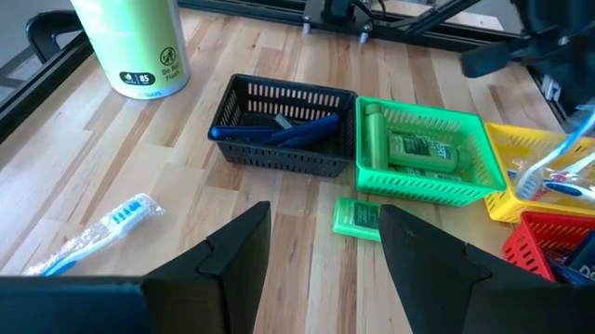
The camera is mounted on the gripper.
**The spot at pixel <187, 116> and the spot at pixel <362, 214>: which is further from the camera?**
The spot at pixel <187, 116>

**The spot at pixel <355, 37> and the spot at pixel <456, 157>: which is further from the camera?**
The spot at pixel <355, 37>

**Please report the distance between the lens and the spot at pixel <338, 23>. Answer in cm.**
55.0 centimetres

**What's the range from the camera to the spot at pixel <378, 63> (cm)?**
52.5 centimetres

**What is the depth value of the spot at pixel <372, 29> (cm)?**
56.2 centimetres

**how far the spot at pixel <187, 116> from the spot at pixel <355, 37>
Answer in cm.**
35.8 centimetres

